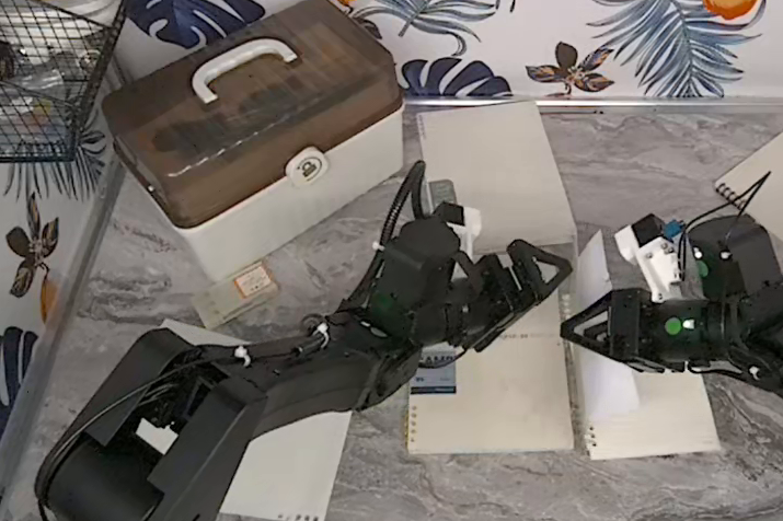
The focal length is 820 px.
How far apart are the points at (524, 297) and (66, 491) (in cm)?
43.6
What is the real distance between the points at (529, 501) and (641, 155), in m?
0.524
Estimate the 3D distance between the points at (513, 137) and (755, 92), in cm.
39.5
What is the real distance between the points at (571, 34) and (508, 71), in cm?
11.3
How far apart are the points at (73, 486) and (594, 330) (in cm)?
51.4
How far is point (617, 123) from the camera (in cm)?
122.4
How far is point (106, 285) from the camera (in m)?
1.045
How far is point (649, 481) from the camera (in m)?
0.889
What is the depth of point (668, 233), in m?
0.802
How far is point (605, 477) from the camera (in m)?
0.888
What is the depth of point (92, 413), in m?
0.496
